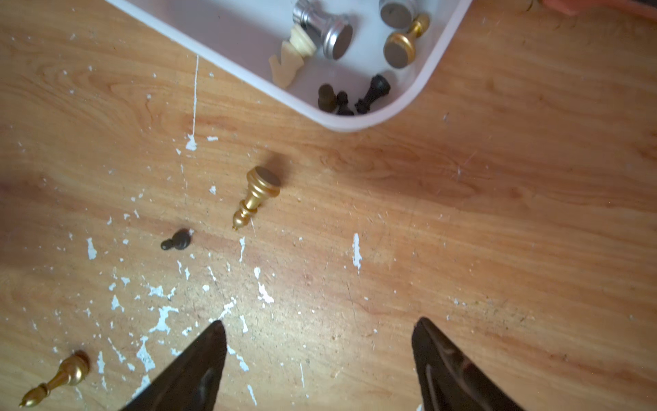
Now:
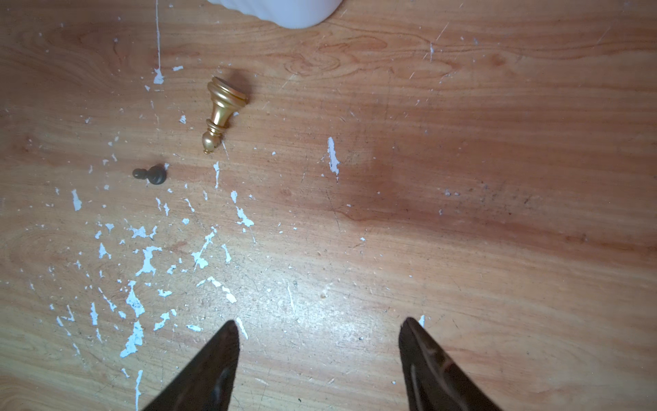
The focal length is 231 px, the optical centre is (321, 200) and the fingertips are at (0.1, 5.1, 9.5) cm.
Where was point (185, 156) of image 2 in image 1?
[212, 225]
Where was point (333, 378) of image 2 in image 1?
out of view
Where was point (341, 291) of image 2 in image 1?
[350, 375]
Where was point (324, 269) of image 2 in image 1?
[336, 352]
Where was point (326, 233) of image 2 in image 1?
[342, 320]
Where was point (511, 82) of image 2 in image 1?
[524, 214]
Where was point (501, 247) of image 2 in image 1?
[495, 355]
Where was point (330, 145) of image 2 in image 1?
[355, 240]
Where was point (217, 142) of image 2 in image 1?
[246, 221]
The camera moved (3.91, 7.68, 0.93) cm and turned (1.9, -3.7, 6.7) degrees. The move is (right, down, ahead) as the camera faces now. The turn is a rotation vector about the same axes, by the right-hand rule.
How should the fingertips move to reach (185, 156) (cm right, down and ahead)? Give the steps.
In image 1: (212, 225)
Lens distortion: small
With the camera's turn undone = (212, 225) rotated by (-1.9, 3.7, -6.7) degrees = (233, 243)
Parallax in y = 243 - 156 = 87 px
Pixels from centre = 243 - 200 = 43 px
Depth = (focal length × move down - pixels from centre × move ahead) / parallax = (231 × 7.68 - 43 × 0.93) / 87 = (1774.08 - 39.99) / 87 = 1734.09 / 87 = 19.9 cm
Right of the camera ≈ -11.7 cm
Down from the camera ≈ -3.6 cm
From the fingertips = (right, down, depth) - fingertips = (-11.7, -3.6, 19.9) - (0.1, 5.1, 9.5) = (-11.8, -8.7, 10.4) cm
Between the fingers? no
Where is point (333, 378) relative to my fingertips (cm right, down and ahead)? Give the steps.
In image 1: out of view, so can't triangulate
Depth by eye ≈ 19.0 cm
Right of the camera ≈ 1.0 cm
Down from the camera ≈ 13.7 cm
From the fingertips = (right, down, depth) - fingertips = (1.0, 13.7, 19.0) - (0.1, 5.1, 9.5) = (0.9, 8.6, 9.5) cm
Between the fingers? no
